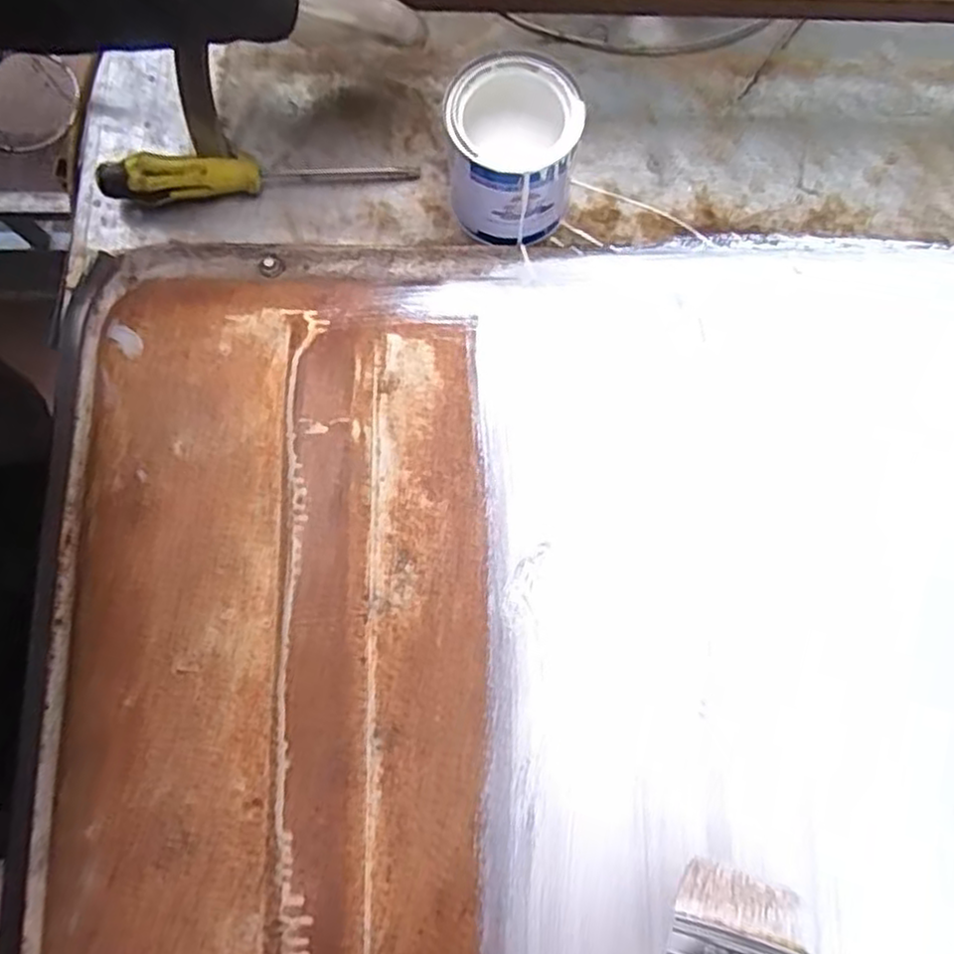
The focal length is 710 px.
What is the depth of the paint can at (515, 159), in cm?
50.4
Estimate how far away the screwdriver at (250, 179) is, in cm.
52.5
